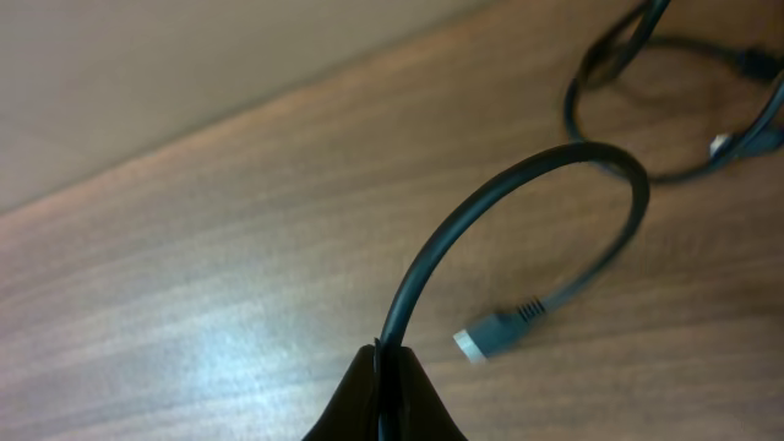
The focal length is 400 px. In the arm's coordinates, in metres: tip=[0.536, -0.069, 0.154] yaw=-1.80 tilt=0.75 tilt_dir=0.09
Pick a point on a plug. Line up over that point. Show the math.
Plug: pixel (491, 336)
Spot straight below the gripper: (462, 346)
Error right in the image ~ 0.017 m
Error up in the image ~ 0.005 m
Image right, in the arm's axes = (cos(yaw), sin(yaw)) = (cos(-1.80), sin(-1.80)) = (-0.227, -0.974)
Image up, in the arm's axes = (-sin(yaw), cos(yaw)) = (0.974, -0.227)
Move = error right * image right + error up * image up = 0.017 * (-0.227, -0.974) + 0.005 * (0.974, -0.227) = (0.001, -0.018) m
New position = tip + move = (0.536, -0.069) + (0.001, -0.018) = (0.537, -0.087) m
Distance to move = sqrt(0.001**2 + (-0.018)**2) = 0.018 m
Lined up to begin with (within 0.02 m)? 0.018 < 0.02, so yes
